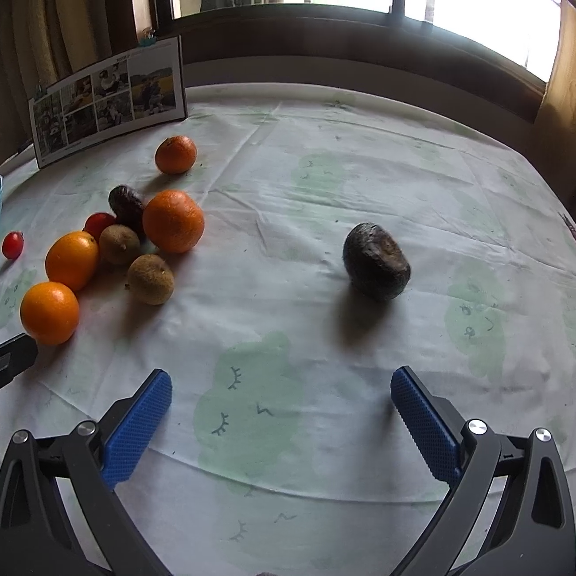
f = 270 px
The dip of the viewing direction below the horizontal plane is 55°.
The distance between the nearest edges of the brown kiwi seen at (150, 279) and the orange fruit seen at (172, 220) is 0.5 in.
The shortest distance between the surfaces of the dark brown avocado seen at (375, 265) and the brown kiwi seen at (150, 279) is 3.4 in.
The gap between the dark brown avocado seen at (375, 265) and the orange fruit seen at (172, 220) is 3.1 in.
